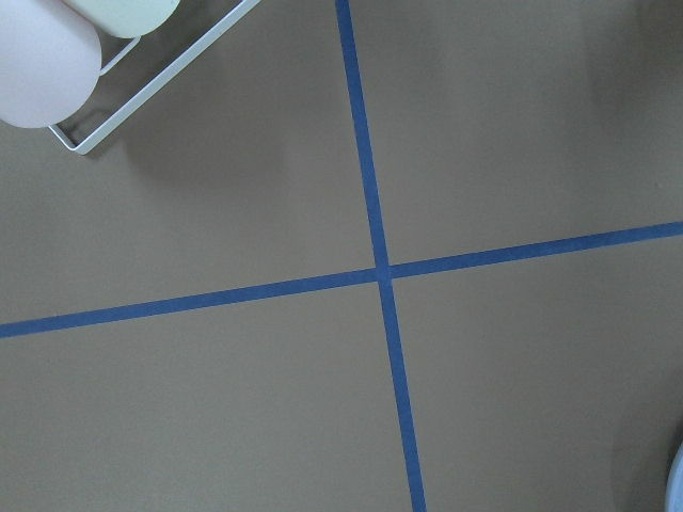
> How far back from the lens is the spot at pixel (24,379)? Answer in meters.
0.368
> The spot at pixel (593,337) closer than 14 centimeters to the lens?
no
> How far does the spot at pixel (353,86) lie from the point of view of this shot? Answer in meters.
0.361
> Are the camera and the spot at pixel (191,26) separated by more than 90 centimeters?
no
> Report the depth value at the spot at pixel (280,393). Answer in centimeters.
36.5
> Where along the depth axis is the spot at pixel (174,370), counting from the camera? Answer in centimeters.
36.6
